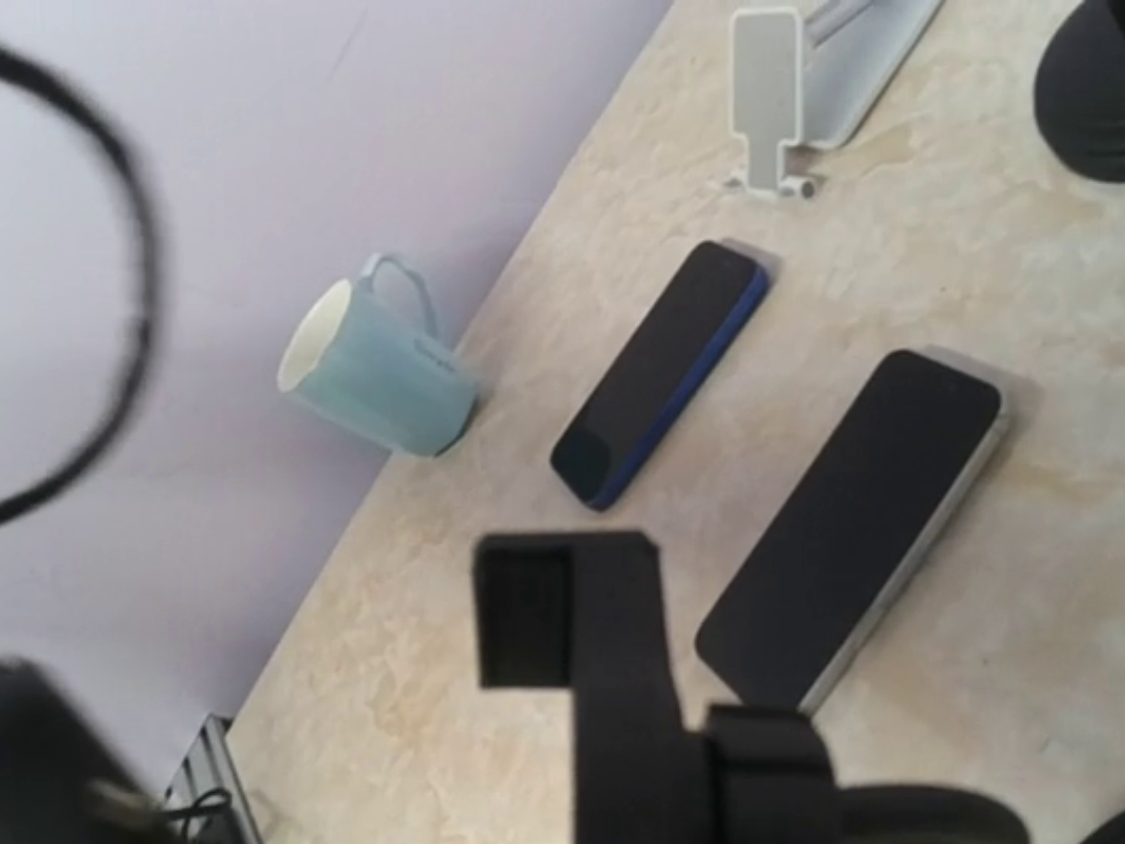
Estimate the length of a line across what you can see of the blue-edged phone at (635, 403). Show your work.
True size ~ 14.6 cm
Edges: (573, 491), (742, 253)
Size in the image = sqrt((742 - 573)**2 + (491 - 253)**2) = 292 px
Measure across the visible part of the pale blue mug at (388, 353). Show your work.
True size ~ 12.4 cm
Edges: (312, 307), (473, 404)
Size in the image = sqrt((473 - 312)**2 + (404 - 307)**2) = 188 px
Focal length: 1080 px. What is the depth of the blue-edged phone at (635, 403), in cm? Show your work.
Depth = focal length * true size / size in the image = 1080 * 14.6 / 292 = 54.0 cm
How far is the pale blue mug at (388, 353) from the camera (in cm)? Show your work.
Depth = focal length * true size / size in the image = 1080 * 12.4 / 188 = 71.2 cm
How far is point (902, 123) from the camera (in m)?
0.48
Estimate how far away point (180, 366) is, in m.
0.74
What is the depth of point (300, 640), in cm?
75.2
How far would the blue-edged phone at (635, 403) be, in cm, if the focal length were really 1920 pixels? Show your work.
Depth = focal length * true size / size in the image = 1920 * 14.6 / 292 = 96.0 cm
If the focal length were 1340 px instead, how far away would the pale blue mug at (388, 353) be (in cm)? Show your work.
Depth = focal length * true size / size in the image = 1340 * 12.4 / 188 = 88.4 cm
